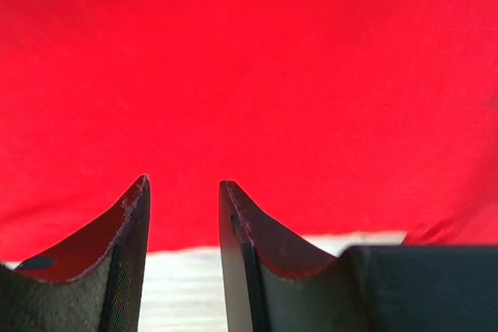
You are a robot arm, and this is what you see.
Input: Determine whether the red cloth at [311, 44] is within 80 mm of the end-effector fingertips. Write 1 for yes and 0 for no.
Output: 0
